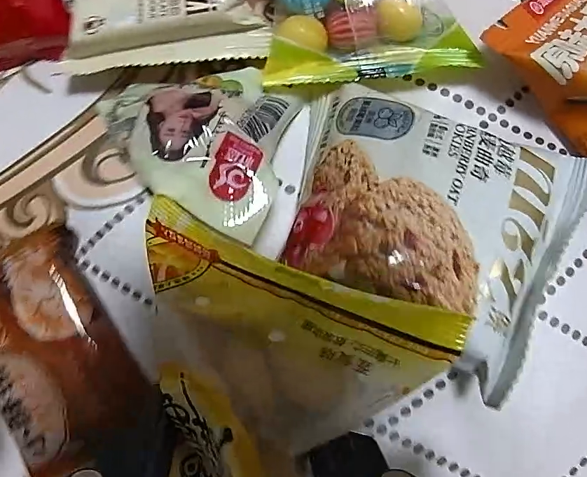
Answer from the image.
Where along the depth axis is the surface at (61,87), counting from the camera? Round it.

About 0.12 m from the camera.

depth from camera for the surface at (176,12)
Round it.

The camera is 0.12 m from the surface at (176,12).

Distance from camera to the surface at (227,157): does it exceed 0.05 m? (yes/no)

Yes.

